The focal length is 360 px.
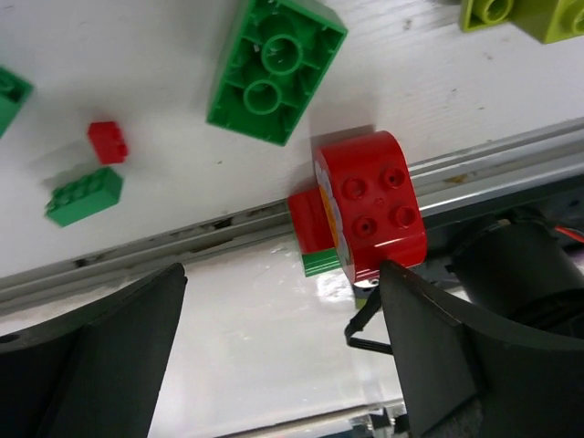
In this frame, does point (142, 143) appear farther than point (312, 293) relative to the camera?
No

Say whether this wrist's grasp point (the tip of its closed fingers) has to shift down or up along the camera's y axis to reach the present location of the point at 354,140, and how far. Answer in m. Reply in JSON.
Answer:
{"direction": "up", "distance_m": 0.054}

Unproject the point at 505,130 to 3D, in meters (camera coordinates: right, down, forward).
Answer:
(0.109, -0.047, 0.184)

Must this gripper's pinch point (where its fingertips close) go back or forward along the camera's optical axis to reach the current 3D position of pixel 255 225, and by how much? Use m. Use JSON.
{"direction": "forward", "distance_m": 0.074}

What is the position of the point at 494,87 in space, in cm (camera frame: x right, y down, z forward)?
(9.2, -6.2, 16.3)

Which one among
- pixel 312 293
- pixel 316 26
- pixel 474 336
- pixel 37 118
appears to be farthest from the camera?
pixel 312 293

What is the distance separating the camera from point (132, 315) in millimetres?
100

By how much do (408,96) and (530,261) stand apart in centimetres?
12.0

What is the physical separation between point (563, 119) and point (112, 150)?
0.720ft

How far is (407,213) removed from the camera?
0.143 m

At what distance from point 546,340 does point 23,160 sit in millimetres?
188

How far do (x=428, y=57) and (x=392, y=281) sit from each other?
0.306 feet

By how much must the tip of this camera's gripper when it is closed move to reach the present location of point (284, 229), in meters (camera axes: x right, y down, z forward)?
(-0.001, -0.014, 0.073)

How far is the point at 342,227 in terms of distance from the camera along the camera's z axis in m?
0.146

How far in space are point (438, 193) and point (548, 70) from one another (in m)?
0.091

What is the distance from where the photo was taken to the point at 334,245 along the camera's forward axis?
0.185 metres

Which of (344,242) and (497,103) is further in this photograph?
(497,103)

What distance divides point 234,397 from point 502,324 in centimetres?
41.6

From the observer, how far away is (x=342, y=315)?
31.0 cm

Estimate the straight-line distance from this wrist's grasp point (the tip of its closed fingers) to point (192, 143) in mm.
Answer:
68

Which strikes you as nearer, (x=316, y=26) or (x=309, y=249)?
(x=316, y=26)

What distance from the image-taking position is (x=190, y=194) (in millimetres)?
182

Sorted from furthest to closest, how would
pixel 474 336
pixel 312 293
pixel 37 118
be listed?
pixel 312 293 > pixel 37 118 > pixel 474 336

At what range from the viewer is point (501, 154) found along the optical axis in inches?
8.78

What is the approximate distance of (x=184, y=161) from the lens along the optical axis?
6.52 inches

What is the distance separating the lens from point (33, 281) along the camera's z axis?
222mm

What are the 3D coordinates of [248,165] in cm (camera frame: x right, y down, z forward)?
(-2.2, -2.7, 17.5)
